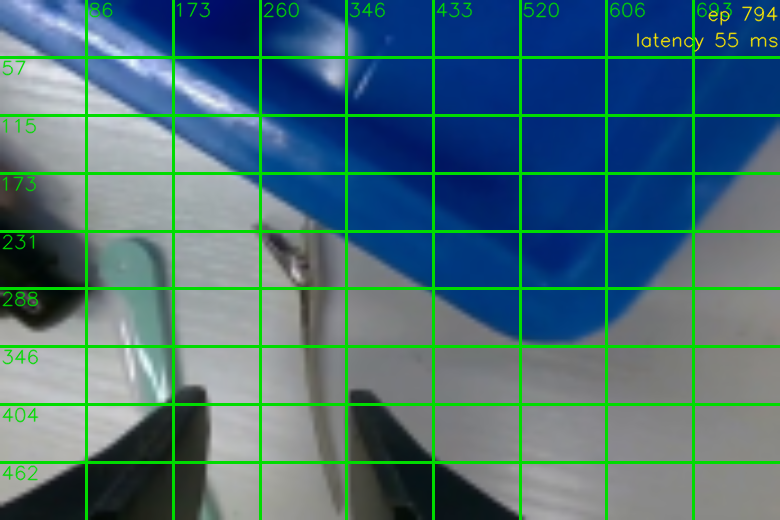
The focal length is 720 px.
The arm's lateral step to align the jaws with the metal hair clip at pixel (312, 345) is 0.3 inches right.
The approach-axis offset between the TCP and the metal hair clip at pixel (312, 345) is 1.4 inches.
